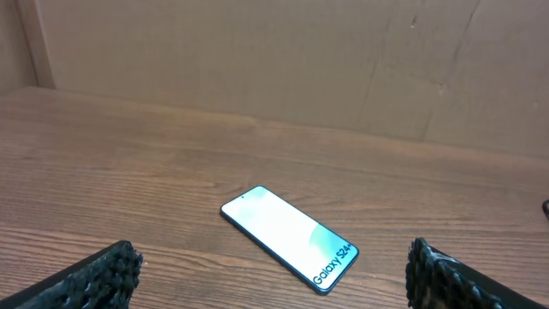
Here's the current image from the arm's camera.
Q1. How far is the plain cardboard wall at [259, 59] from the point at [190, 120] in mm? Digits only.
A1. 185

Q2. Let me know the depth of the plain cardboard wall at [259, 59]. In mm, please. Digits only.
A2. 569

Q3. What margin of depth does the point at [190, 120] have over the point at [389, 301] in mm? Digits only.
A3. 298

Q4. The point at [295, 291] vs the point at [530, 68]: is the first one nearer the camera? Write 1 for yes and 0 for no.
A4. 1

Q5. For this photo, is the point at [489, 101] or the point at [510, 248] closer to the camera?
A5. point at [510, 248]

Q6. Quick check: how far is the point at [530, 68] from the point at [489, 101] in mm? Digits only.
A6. 85

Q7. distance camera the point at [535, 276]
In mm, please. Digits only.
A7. 321

